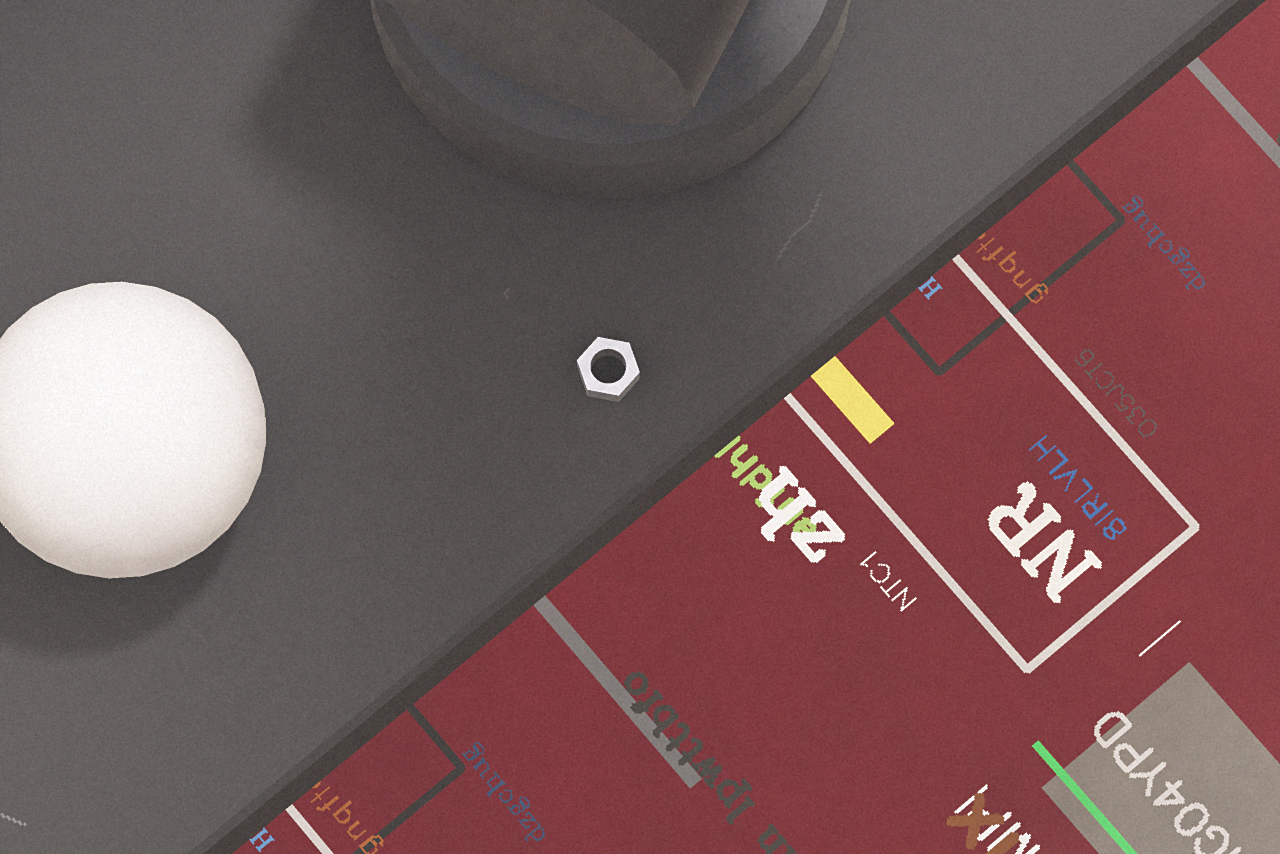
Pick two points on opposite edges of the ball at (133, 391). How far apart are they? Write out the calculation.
Real span ~ 6.5 cm
Edge pixels: (133, 283), (133, 576)
Span in the image = 576 - 283 = 293 px
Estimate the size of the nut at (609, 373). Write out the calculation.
Real span ~ 1.6 cm
Edge pixels: (597, 337), (619, 400)
Span in the image = sqrt((619 - 597)**2 + (400 - 337)**2) = 67 px
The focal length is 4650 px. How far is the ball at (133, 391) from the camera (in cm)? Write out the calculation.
Depth = focal length * real span / span in the image = 4650 * 6.5 / 293 = 103.2 cm
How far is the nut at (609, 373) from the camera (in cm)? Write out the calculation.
Depth = focal length * real span / span in the image = 4650 * 1.6 / 67 = 111.0 cm
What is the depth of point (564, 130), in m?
1.061
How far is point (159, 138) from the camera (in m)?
1.096
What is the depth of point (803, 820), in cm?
197.7
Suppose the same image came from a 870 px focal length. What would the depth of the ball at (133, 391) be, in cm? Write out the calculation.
Depth = focal length * real span / span in the image = 870 * 6.5 / 293 = 19.3 cm
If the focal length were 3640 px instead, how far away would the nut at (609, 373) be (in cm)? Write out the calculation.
Depth = focal length * real span / span in the image = 3640 * 1.6 / 67 = 86.9 cm
